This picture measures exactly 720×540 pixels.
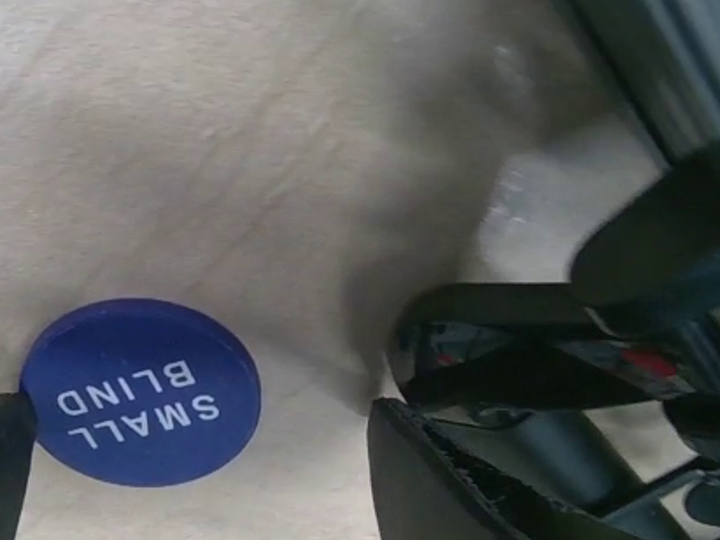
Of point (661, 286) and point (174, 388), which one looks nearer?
point (661, 286)

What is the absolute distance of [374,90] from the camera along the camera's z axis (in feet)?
0.391

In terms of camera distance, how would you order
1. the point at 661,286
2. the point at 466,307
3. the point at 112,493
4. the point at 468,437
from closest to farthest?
the point at 661,286 → the point at 466,307 → the point at 468,437 → the point at 112,493

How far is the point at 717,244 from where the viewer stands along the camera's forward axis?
3.24 inches

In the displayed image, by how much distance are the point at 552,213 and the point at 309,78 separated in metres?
0.049

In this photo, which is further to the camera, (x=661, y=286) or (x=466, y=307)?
(x=466, y=307)

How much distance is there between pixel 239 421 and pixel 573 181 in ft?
0.249

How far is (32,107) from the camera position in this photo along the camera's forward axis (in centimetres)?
11.1

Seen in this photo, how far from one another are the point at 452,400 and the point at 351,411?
0.109 ft

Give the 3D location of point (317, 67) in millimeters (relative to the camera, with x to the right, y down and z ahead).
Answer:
(-7, -31, 116)

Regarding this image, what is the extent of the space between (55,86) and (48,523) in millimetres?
104

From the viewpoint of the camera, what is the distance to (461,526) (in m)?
0.091

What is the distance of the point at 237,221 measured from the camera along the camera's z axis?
12.8 cm

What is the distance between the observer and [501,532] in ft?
0.275

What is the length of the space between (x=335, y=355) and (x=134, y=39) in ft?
0.229

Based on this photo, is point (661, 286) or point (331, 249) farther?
point (331, 249)

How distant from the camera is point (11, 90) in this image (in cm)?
10.9

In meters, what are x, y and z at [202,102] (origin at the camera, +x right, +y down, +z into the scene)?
(-0.025, -0.026, 0.116)

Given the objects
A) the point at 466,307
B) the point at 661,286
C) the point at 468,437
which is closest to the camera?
the point at 661,286

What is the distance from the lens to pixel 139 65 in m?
0.111

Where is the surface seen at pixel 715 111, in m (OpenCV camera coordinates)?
(0.030, -0.014, 0.071)

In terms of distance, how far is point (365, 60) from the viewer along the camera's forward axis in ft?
0.382
